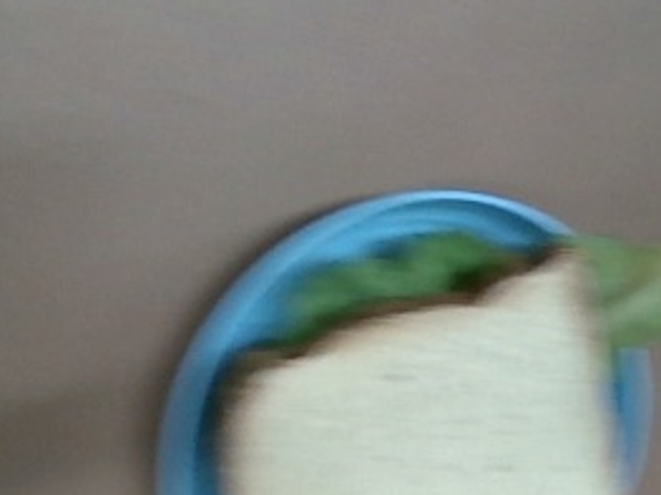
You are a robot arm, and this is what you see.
(1) What is the distance between the camera and point (353, 174) (mm)?
Solution: ~377 millimeters
(2) Checking: how far is point (574, 282) from my camera right now (mm)?
Solution: ~367 millimeters
(3) What's the distance from my viewpoint to point (375, 227) (mm)?
Solution: ~376 millimeters
